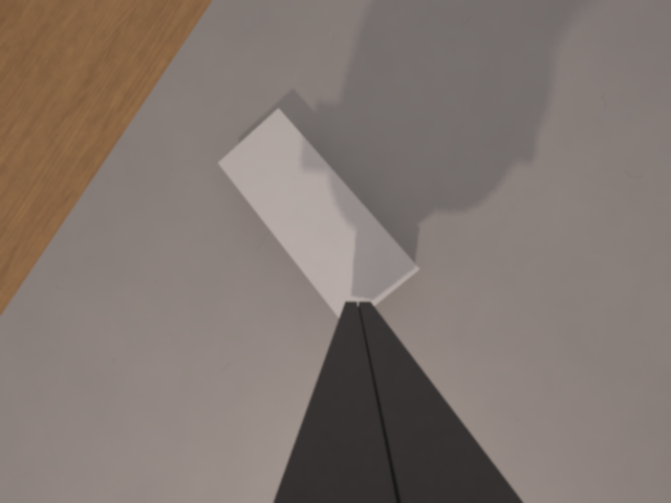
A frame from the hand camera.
1. Is the block at (316, 216) in front of the surface at (224, 127), as seen from the camera? Return JSON.
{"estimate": true}
2. Camera distance of the surface at (560, 395) in mm? Return JSON.
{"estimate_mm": 157}
3. Roughly how far is the surface at (665, 4) from the block at (316, 216) in the actual scene in mm? Return JSON.
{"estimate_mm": 237}
4. How far is the surface at (399, 299) from the surface at (224, 127) in mm? Return JSON.
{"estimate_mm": 173}
5. Along the viewing direction, how far away is the surface at (655, 434) in mm? Return JSON.
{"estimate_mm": 148}
